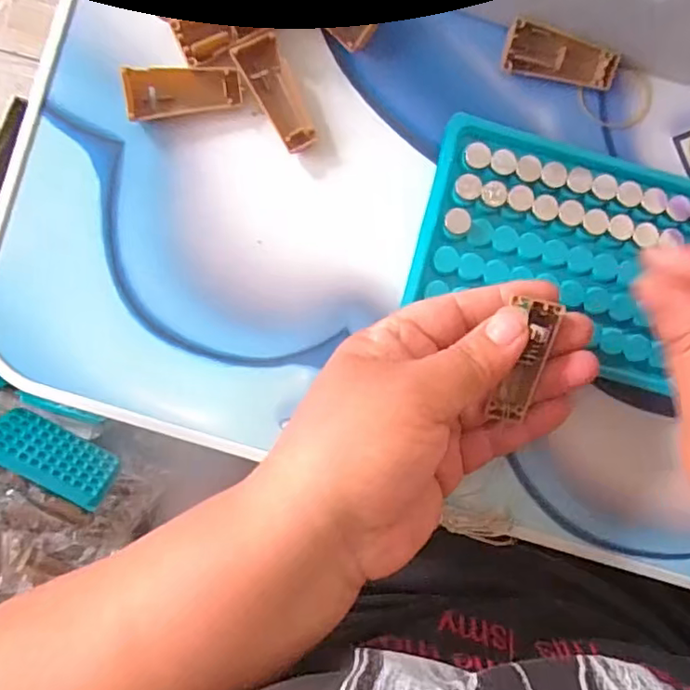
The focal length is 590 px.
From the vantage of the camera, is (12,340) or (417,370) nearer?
(417,370)

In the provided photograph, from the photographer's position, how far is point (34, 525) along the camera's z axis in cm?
53.6

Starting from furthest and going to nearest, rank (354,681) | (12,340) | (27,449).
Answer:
(27,449)
(12,340)
(354,681)

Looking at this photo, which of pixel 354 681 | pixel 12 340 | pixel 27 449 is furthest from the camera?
pixel 27 449

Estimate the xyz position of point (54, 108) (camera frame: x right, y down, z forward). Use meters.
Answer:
(-0.130, -0.106, 0.263)

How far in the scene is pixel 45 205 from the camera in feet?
0.854

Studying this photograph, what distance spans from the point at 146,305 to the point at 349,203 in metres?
0.102

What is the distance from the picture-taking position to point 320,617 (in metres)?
0.201

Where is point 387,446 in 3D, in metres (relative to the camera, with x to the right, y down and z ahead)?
(0.014, 0.033, 0.188)

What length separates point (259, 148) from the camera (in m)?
0.266

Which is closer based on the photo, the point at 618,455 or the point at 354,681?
the point at 354,681

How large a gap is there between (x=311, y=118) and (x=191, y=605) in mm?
203

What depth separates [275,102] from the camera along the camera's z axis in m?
0.260

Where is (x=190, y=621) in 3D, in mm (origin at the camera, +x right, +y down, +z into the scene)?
(-48, 86, 183)

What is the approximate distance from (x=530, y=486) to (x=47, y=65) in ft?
0.951

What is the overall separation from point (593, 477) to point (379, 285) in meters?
0.131

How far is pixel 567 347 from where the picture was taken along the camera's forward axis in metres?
0.232

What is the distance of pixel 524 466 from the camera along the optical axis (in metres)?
0.270

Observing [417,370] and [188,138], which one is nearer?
[417,370]

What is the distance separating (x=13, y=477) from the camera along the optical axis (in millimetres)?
576

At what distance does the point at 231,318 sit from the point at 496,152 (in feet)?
0.448

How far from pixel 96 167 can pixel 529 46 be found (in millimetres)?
201

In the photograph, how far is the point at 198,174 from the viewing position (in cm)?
26.5
